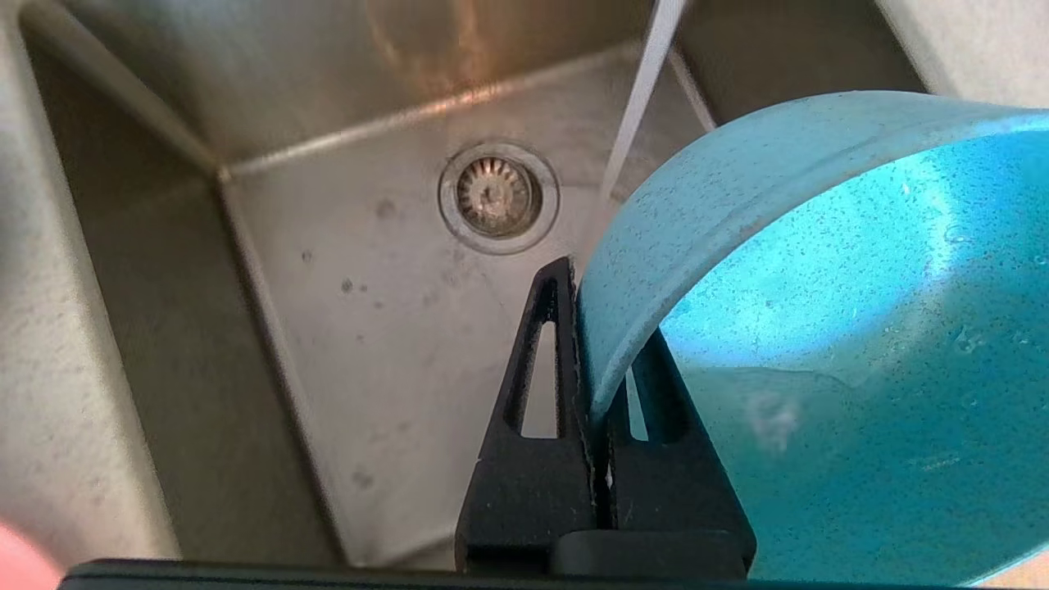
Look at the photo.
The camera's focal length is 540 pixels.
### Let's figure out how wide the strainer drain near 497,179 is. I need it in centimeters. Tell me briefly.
I'd estimate 11.5 centimetres.

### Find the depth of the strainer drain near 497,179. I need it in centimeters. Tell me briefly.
52.3 centimetres or so.

